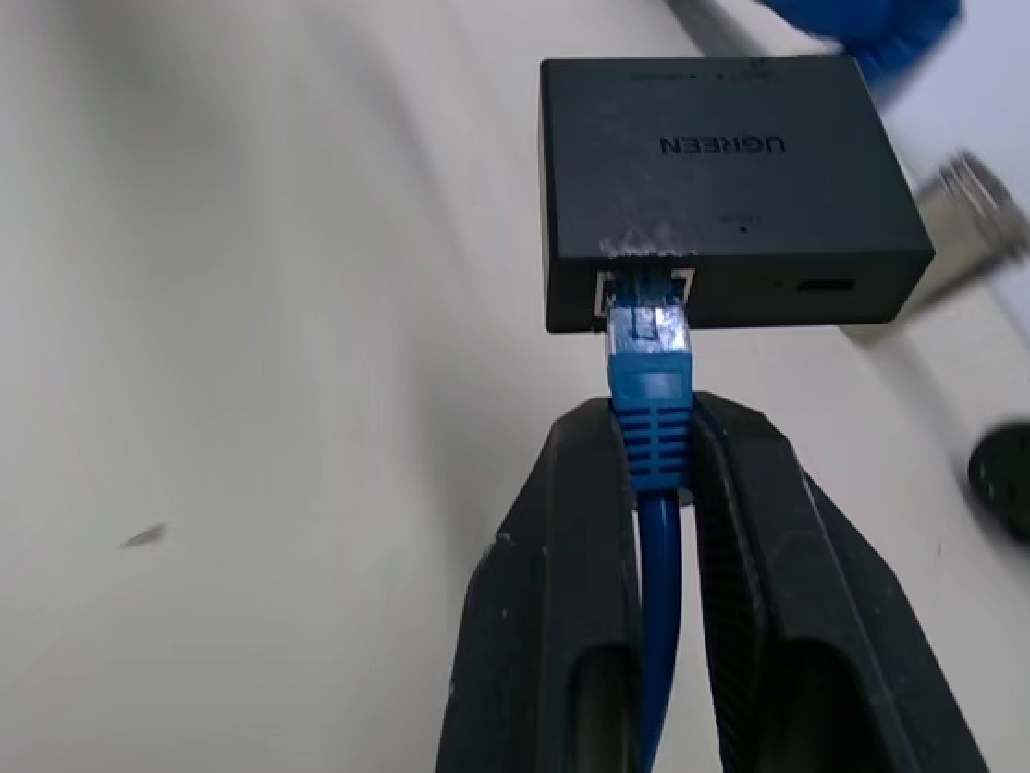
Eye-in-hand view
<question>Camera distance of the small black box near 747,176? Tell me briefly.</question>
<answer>About 10.6 cm from the camera.</answer>
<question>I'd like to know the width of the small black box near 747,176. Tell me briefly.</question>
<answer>5.4 cm wide.</answer>
